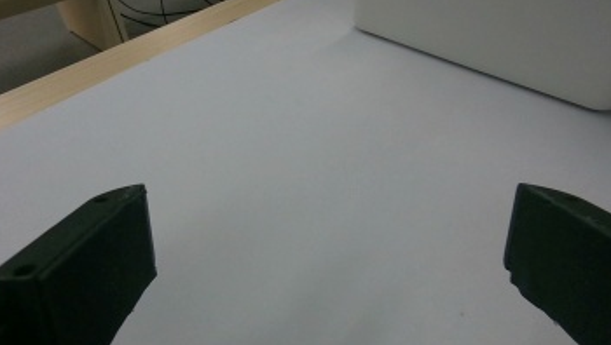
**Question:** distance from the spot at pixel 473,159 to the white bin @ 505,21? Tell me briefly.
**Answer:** It comes to 13.0 cm.

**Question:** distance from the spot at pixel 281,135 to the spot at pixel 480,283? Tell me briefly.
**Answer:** It comes to 17.6 cm.

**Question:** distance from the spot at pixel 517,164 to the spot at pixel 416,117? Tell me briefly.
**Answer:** It comes to 8.6 cm.

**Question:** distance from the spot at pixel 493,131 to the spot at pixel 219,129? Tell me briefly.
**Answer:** It comes to 22.5 cm.

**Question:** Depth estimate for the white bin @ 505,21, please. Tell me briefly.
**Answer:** Around 32.2 cm.

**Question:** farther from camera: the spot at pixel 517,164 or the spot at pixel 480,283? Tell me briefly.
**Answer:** The spot at pixel 517,164, it's more distant.

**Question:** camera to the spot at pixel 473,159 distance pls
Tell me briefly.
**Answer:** 28.9 cm from the camera.

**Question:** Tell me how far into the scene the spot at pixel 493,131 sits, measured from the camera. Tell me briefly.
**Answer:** Depth: 31.3 cm.

